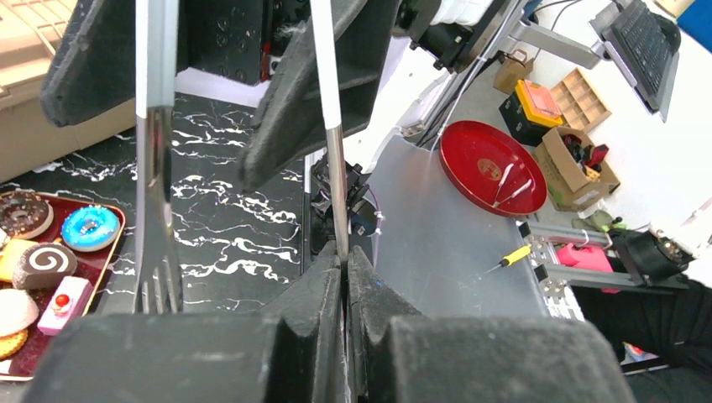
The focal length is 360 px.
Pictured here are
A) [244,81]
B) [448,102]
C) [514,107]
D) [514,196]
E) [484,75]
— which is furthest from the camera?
[484,75]

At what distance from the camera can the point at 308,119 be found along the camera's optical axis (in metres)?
0.137

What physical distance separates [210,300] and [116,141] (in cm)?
33.8

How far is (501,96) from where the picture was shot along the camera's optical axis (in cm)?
283.2

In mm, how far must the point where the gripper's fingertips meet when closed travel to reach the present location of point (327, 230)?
500

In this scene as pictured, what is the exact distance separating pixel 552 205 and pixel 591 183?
242mm

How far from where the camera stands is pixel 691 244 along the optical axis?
80.4cm

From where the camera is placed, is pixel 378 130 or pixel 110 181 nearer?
pixel 378 130

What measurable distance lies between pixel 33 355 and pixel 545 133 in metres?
2.686

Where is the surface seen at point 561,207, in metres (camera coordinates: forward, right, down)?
(2.163, 1.272, 0.017)

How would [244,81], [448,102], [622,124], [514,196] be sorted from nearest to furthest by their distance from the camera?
[244,81] < [448,102] < [514,196] < [622,124]

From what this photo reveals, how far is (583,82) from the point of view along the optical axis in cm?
241.9

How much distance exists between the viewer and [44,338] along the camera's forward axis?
43.3 centimetres

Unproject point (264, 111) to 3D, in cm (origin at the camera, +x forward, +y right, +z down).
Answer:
(11.2, -2.6, -2.9)

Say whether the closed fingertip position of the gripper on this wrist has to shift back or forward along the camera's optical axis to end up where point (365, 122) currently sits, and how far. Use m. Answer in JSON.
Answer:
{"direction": "forward", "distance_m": 0.020}

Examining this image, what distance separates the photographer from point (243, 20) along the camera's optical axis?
0.163 metres

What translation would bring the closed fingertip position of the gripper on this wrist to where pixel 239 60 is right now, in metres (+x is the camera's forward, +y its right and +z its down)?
(0.025, -0.050, -0.088)

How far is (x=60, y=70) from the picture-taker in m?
0.117

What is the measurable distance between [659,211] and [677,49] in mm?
1524

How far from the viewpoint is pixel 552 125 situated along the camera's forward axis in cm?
236.8

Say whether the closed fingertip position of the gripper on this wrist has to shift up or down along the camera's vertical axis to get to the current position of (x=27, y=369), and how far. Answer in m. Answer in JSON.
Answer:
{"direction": "down", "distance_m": 0.172}

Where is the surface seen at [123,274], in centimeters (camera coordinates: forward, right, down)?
(50.9, -32.0, 9.8)

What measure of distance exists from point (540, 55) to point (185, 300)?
125.27 inches

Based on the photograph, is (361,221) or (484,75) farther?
(484,75)

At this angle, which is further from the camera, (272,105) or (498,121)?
(498,121)

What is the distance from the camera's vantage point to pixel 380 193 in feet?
2.497

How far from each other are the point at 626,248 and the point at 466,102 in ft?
6.377
